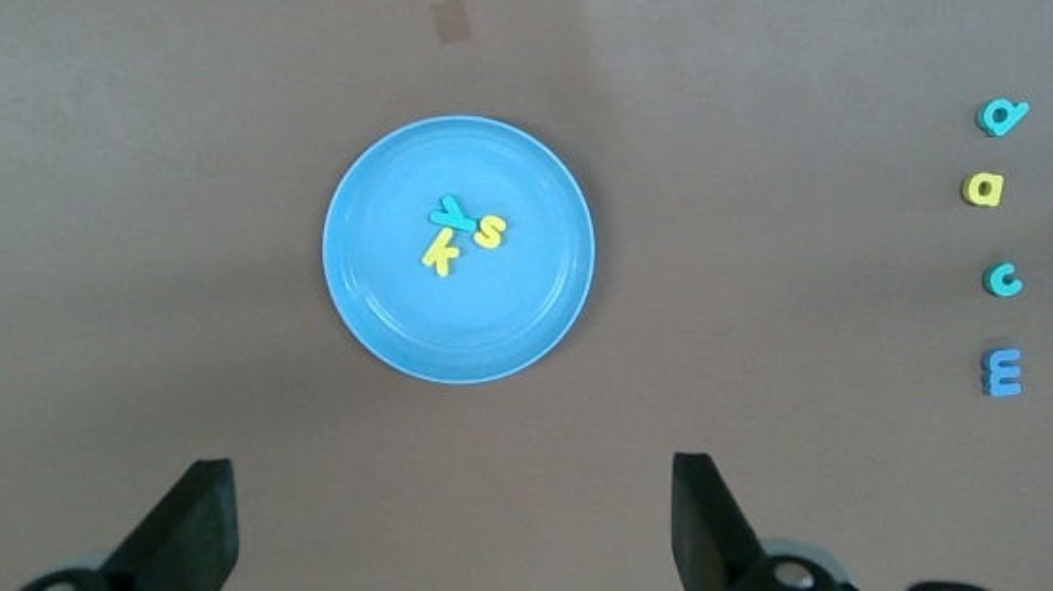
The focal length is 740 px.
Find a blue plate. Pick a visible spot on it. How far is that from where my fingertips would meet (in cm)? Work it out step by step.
Where the fingertips would meet: pixel (457, 470), depth ≈ 16.4 cm
Blue plate: pixel (470, 317), depth ≈ 56.0 cm
Forward = object depth - fingertip depth = 56.0 - 16.4 = 39.6 cm
Right of the fingertips ≈ -1.5 cm
Down from the fingertips ≈ 3.3 cm
Straight-line distance = √(forward² + right² + down²) = √(39.6² + (-1.5)² + 3.3²) = 39.8 cm
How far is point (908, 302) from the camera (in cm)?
56.3
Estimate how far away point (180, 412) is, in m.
0.576
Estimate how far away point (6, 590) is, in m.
0.591
